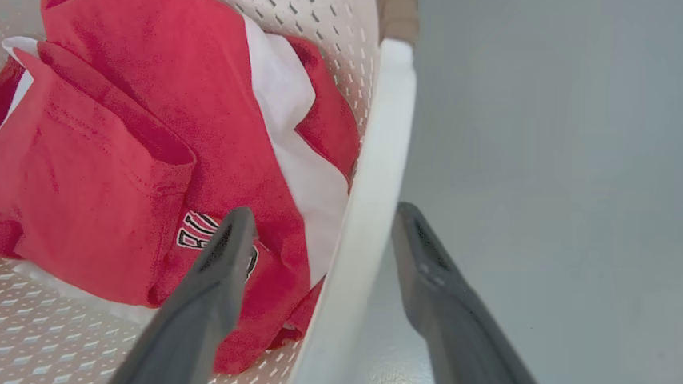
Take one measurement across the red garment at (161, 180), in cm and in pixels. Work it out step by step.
Real size ≈ 15.5 cm
Opposite edges: (105, 297), (241, 18)
Apparent size = sqrt((241 - 105)^2 + (297 - 18)^2) = 310 px
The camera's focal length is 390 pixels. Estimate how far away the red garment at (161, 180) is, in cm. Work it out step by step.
Distance from the camera = focal length * real size / apparent size = 390 * 15.5 / 310 = 19.5 cm
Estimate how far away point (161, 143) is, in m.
0.183
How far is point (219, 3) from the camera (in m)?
0.181
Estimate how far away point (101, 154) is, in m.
0.185
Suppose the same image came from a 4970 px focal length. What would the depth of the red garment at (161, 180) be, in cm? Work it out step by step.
Distance from the camera = focal length * real size / apparent size = 4970 * 15.5 / 310 = 248.5 cm
